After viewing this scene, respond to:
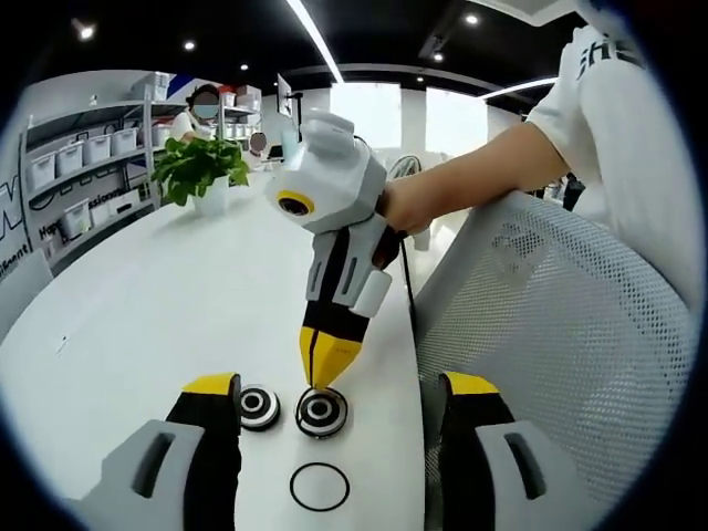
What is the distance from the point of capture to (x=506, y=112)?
4112 mm

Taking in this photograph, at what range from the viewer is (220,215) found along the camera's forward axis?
0.691 meters

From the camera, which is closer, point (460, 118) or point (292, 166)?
point (292, 166)

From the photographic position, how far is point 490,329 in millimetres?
180

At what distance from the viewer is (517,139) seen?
0.579ft

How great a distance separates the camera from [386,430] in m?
0.161

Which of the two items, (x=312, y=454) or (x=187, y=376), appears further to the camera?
(x=187, y=376)

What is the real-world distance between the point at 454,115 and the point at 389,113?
1.624 meters

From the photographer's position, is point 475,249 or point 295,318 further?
point 295,318

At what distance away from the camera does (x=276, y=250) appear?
0.450 metres

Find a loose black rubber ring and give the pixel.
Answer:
(320, 487)

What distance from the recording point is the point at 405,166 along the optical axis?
2.829ft

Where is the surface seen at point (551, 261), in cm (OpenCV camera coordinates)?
(16.8, -0.7, 14.2)

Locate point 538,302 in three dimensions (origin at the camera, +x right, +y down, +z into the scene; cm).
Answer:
(15.2, 2.7, 14.4)

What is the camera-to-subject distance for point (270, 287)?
0.339m

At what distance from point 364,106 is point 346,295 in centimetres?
586.8

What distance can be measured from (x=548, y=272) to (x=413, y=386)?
161mm

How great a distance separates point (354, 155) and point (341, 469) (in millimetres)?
231
